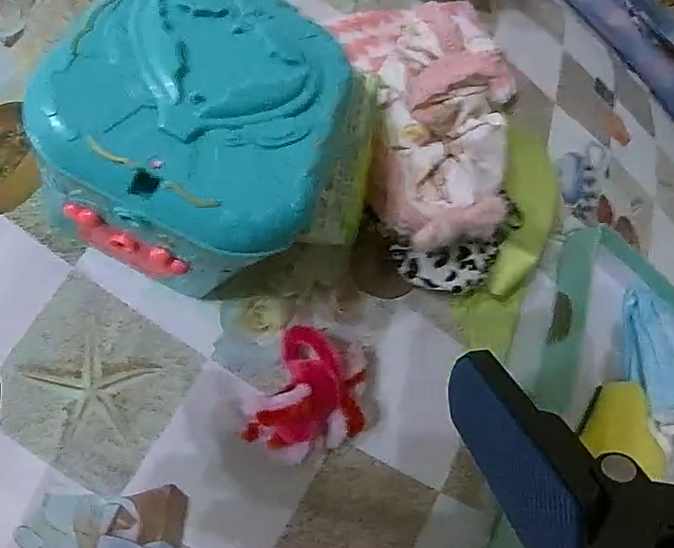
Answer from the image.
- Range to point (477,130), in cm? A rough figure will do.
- Its depth is about 19 centimetres.
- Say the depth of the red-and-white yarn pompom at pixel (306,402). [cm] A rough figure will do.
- The camera is 19 centimetres from the red-and-white yarn pompom at pixel (306,402).
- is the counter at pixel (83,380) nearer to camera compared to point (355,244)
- yes
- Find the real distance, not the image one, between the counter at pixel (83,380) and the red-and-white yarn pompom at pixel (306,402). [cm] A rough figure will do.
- About 8 centimetres apart.
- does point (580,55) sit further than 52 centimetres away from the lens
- no
